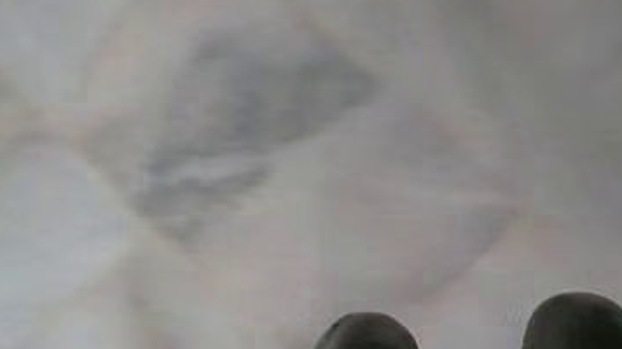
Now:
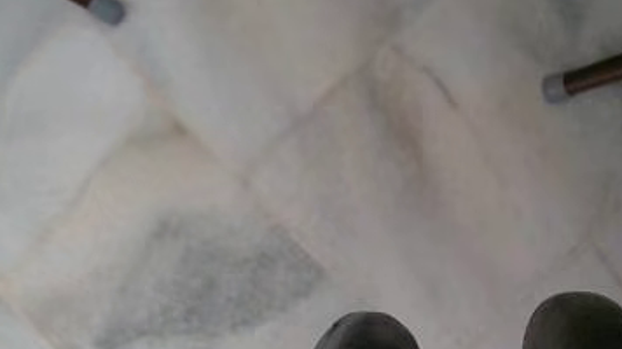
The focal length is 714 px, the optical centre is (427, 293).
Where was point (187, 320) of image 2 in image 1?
[239, 137]
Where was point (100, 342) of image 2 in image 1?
[149, 167]
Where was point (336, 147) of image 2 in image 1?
out of view
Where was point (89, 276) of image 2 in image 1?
[138, 101]
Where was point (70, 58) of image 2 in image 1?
out of view
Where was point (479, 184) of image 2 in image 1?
out of view
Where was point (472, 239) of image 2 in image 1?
[524, 36]
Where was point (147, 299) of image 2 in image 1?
[197, 119]
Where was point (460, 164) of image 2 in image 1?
out of view
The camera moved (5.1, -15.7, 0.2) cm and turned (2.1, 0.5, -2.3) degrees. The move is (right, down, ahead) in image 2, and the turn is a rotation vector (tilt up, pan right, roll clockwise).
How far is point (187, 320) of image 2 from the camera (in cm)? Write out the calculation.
Same point in image 1: (239, 137)
Lens distortion: small
Corrected for the turn = (239, 137) rotated by (-2.1, -0.5, 2.3) degrees = (240, 156)
Shift in y = 156 - 320 = -164 px
Pixels from centre = 156 - 293 = -137 px
Depth = (focal length * move down - pixels from centre * move ahead) / shift = (714 * (-15.7) - (-137) * 0.2) / (-164) = (-11209.8 - (-27.4)) / (-164) = -11182.4 / (-164) = 68.2 cm
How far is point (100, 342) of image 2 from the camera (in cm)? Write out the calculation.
Same point in image 1: (149, 167)
Lens distortion: small
Corrected for the turn = (149, 167) rotated by (-2.1, -0.5, 2.3) degrees = (148, 182)
Shift in y = 182 - 342 = -160 px
Pixels from centre = 182 - 293 = -111 px
Depth = (focal length * move down - pixels from centre * move ahead) / shift = (714 * (-15.7) - (-111) * 0.2) / (-160) = (-11209.8 - (-22.2)) / (-160) = -11187.6 / (-160) = 69.9 cm
